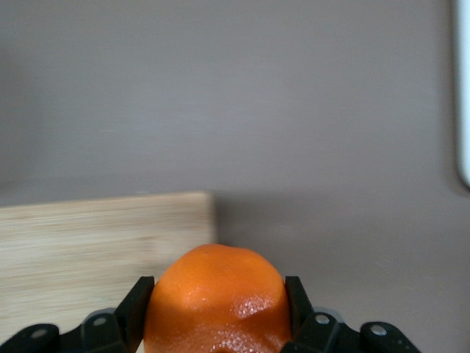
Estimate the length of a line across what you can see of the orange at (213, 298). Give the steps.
Real span: about 6.3 cm
Opposite edges: (150, 298), (287, 298)
Span in the image = 287 - 150 = 137 px
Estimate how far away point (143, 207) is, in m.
0.243
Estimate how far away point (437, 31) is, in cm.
27.6
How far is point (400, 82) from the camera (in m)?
0.275
